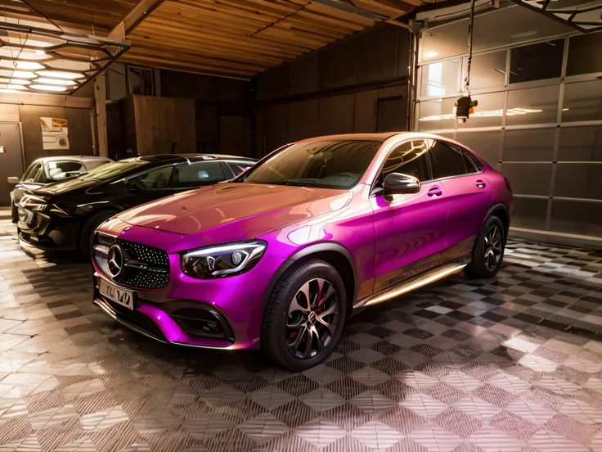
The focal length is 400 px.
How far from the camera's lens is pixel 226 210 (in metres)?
2.50

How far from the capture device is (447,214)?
11.3 ft

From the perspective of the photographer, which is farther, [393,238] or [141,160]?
[141,160]

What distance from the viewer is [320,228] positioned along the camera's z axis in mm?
2424

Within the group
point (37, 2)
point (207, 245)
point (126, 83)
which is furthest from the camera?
point (126, 83)

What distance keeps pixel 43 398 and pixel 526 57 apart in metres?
8.47

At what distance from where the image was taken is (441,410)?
216 cm

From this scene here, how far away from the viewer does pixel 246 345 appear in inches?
87.3

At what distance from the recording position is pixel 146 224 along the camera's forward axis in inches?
97.5

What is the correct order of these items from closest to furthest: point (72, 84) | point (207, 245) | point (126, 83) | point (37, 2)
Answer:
point (207, 245), point (37, 2), point (72, 84), point (126, 83)

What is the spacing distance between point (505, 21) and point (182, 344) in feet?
26.9

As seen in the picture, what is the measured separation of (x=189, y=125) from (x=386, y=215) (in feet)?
36.8

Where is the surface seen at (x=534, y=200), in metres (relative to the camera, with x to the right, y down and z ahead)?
(4.35, -0.48, 7.49)

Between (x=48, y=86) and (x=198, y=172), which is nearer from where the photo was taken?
(x=198, y=172)

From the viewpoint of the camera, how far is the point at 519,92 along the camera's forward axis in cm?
735

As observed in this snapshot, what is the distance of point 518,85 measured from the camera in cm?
732

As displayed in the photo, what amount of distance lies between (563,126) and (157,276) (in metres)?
7.26

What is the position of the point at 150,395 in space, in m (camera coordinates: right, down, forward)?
(-0.85, 0.95, 2.26)

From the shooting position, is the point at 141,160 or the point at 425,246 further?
the point at 141,160

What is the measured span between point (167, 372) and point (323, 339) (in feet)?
3.28

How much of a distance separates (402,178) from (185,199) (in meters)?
1.56

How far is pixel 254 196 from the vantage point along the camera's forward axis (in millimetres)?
2816

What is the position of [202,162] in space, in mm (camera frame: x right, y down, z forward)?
(-1379, -887, 5625)
